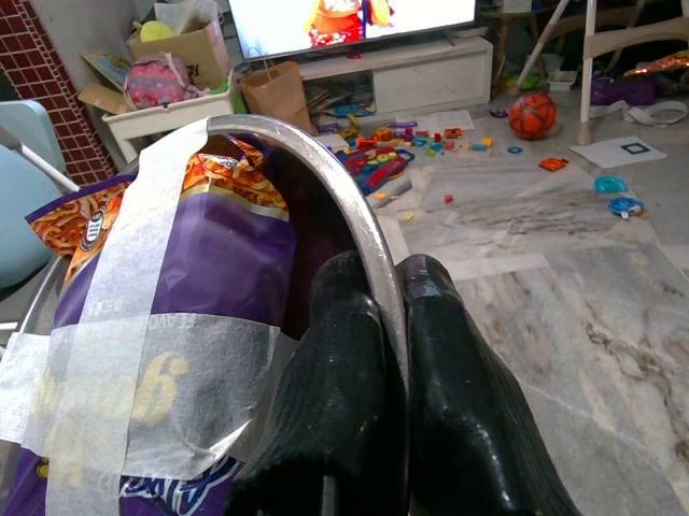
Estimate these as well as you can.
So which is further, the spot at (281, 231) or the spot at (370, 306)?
spot at (281, 231)
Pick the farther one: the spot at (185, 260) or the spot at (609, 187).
spot at (609, 187)
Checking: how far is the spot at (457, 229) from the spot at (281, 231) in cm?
127.9
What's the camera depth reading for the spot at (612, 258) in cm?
115.5
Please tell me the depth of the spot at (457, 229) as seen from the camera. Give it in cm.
134.6
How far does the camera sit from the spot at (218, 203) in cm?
11.4
